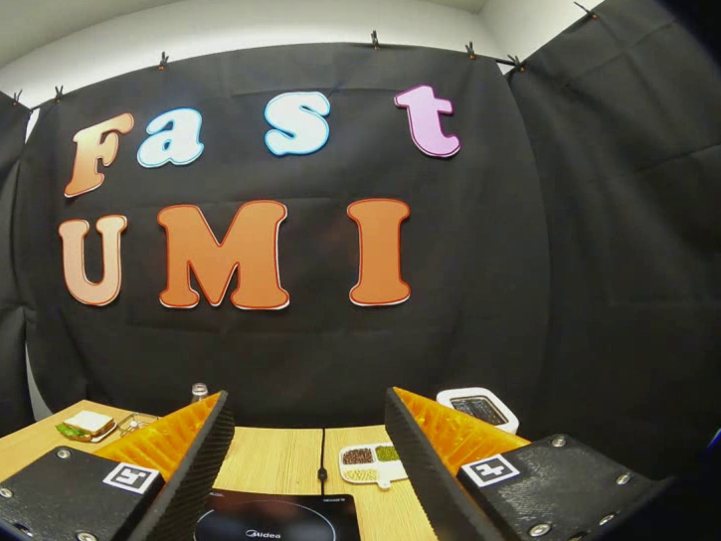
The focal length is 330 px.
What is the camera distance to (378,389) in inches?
31.70

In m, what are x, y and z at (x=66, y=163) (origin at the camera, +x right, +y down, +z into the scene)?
(-0.925, -0.391, 0.629)

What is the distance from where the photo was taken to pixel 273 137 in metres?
0.770

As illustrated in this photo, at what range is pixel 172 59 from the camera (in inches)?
29.53

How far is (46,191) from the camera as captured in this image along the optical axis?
600 millimetres

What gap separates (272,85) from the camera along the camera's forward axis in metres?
0.775

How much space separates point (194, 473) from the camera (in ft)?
0.244

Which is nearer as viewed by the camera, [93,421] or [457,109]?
[93,421]

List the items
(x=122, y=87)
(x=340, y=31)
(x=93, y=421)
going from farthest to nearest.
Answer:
(x=340, y=31) > (x=122, y=87) > (x=93, y=421)

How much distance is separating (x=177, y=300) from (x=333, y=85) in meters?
0.839

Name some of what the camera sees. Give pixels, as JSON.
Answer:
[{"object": "black induction cooktop", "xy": [266, 537]}]

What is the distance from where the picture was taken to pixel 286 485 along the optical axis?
0.465 metres

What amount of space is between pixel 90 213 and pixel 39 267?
0.924 feet

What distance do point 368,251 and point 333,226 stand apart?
0.113 metres

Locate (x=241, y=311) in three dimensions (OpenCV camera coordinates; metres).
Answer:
(-0.295, 0.121, 0.750)

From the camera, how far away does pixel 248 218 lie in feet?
2.460

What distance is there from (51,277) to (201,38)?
1.128 m
